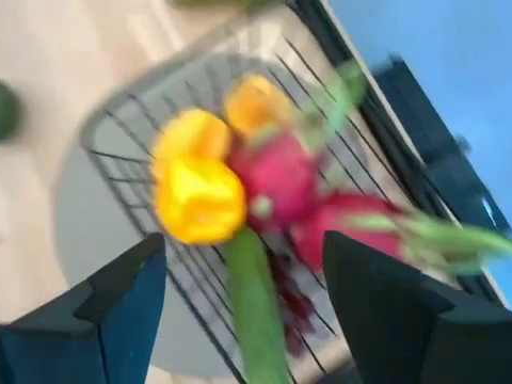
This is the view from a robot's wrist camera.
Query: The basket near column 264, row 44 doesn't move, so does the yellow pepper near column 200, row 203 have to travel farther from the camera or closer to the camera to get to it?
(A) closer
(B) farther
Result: B
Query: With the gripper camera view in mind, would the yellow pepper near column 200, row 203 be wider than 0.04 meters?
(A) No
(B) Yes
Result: B
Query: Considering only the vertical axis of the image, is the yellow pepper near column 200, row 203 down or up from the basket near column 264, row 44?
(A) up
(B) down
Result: B
